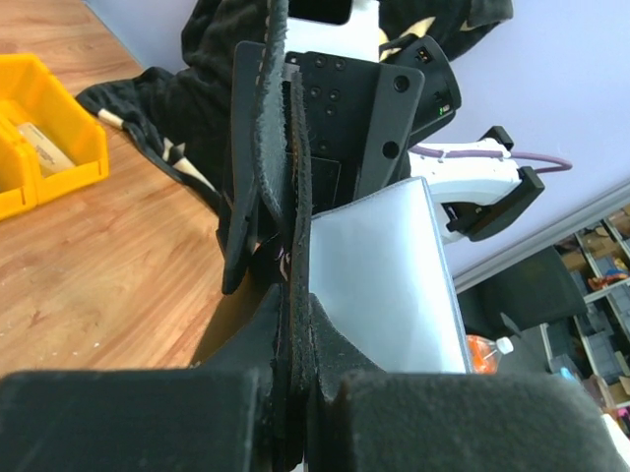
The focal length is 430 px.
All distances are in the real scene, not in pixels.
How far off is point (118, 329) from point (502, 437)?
0.56 meters

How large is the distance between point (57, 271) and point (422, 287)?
0.50 m

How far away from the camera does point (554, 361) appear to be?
4.51 metres

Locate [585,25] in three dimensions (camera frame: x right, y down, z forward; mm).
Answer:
(431, -337, 690)

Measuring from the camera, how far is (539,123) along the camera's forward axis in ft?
2.53

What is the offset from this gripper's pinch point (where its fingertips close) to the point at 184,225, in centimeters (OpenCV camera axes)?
(-21.0, -3.7, 54.5)

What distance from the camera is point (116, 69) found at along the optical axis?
2.570 feet

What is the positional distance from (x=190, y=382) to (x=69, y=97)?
0.65 metres

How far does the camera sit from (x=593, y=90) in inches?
28.75

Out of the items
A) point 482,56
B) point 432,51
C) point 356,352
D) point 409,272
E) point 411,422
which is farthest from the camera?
point 482,56

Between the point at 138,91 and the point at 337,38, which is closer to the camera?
the point at 337,38

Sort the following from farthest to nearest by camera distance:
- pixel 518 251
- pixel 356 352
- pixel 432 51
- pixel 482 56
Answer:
pixel 518 251, pixel 482 56, pixel 432 51, pixel 356 352

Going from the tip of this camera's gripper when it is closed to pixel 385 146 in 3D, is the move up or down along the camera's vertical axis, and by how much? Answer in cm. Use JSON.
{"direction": "up", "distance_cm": 6.2}

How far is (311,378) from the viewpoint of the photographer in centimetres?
7.6

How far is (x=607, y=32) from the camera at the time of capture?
68.8 cm

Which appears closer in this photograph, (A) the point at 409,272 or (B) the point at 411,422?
(B) the point at 411,422

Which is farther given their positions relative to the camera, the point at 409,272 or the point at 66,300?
the point at 66,300

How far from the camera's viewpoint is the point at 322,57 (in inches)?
8.13

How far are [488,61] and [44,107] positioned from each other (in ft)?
2.32

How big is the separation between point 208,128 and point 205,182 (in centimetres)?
9.4

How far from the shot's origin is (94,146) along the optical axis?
573 millimetres

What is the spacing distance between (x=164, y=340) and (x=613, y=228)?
6.42m

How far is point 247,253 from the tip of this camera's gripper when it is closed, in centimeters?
3.1

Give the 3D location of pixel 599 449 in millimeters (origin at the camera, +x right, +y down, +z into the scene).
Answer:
(21, 16, 32)

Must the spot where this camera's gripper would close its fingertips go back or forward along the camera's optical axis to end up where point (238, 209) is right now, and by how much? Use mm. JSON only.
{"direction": "forward", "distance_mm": 22}

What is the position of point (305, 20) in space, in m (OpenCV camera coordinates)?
(-0.005, -0.108, 0.212)

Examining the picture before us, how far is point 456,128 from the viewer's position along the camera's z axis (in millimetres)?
809
